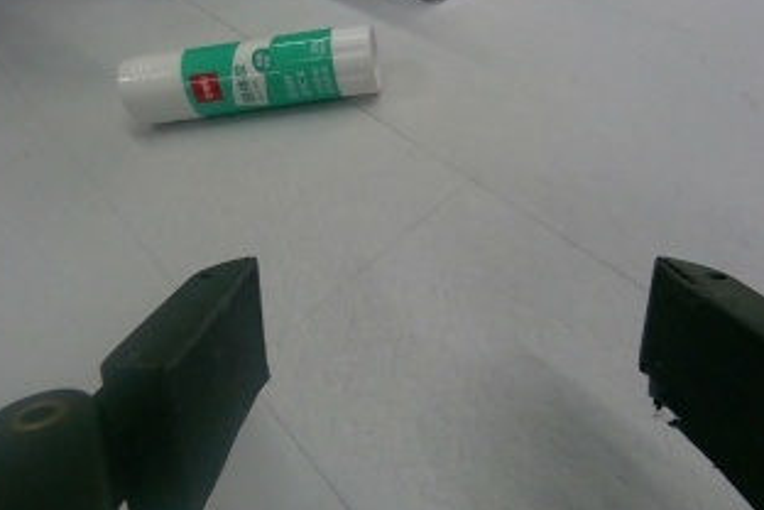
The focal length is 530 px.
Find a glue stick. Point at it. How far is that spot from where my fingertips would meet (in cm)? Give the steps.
Where the fingertips would meet: pixel (447, 290), depth ≈ 11.2 cm
Glue stick: pixel (228, 79), depth ≈ 19.3 cm
Forward = object depth − fingertip depth = 19.3 − 11.2 = 8.1 cm
Right of the fingertips ≈ -7.3 cm
Down from the fingertips ≈ -7.2 cm
Distance = √(forward² + right² + down²) = √(8.1² + (-7.3)² + (-7.2)²) = 13.1 cm
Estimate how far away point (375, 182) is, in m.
0.18
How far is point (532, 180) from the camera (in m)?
0.17
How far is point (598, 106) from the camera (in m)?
0.19
